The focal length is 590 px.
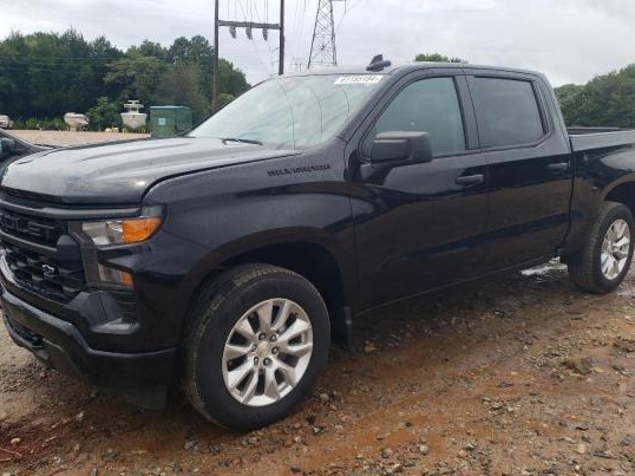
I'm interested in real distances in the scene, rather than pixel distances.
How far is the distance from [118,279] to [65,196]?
1.48 ft

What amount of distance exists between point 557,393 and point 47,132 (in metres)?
46.7

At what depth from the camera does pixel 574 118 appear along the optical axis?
65908 millimetres

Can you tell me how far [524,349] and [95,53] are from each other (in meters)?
86.3

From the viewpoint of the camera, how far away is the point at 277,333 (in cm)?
296

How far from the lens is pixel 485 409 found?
3.24 meters

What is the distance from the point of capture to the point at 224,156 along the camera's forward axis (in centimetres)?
303

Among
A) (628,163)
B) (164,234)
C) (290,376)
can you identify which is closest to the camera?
(164,234)

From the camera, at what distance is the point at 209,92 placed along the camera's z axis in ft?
263

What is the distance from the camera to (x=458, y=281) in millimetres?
3920

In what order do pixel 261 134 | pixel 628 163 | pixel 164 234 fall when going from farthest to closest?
pixel 628 163, pixel 261 134, pixel 164 234

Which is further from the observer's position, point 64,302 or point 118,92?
point 118,92

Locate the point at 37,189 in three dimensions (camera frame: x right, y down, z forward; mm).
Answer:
(-1301, -224, 2772)

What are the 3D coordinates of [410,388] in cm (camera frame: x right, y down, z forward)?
(55, 89, 350)

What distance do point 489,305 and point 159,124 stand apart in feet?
96.5

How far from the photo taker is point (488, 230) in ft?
13.0

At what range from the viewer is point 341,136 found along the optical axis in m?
3.24

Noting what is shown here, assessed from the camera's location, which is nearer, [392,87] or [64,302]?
[64,302]

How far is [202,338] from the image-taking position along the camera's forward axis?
8.75ft

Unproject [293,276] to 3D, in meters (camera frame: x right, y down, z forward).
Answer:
(-0.12, 0.19, 2.95)

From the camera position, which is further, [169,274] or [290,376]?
[290,376]

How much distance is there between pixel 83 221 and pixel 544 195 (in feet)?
10.6

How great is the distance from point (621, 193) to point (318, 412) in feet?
12.6
